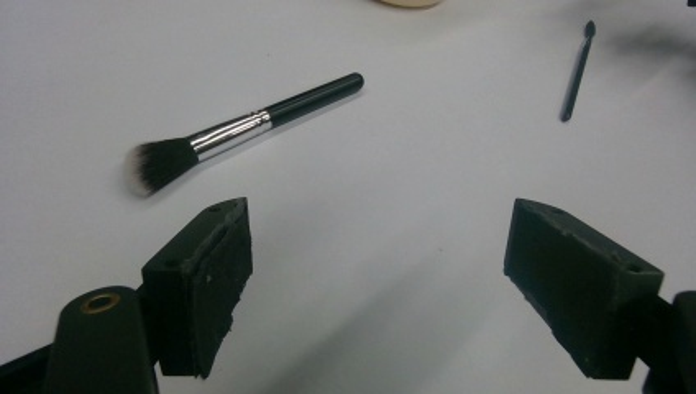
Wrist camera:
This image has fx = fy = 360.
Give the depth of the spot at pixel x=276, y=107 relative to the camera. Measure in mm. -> 209 millimeters
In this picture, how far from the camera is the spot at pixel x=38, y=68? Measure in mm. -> 212 millimeters
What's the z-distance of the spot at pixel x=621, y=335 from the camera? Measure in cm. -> 6.7 centimeters
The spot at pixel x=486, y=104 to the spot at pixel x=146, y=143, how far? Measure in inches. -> 8.7 inches
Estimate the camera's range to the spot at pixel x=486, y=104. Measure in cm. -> 25.6 centimeters
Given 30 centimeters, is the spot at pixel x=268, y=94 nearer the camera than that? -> Yes
